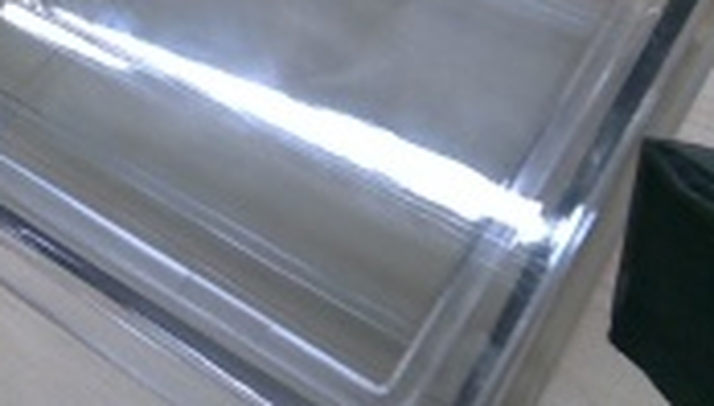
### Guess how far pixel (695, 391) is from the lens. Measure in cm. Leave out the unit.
9.4

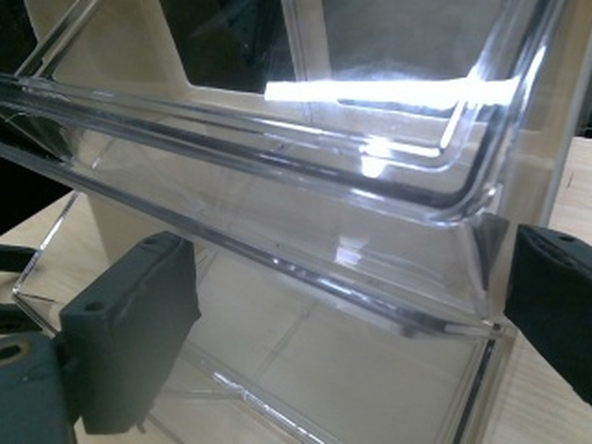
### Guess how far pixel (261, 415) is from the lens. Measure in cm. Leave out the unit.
24.6

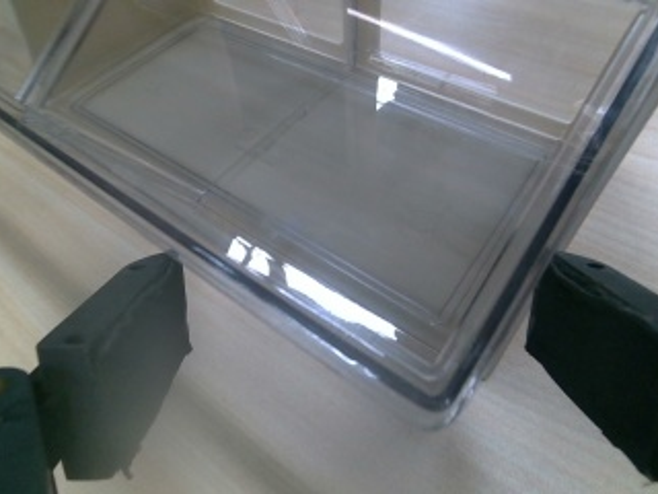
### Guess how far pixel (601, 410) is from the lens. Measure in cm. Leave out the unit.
8.0

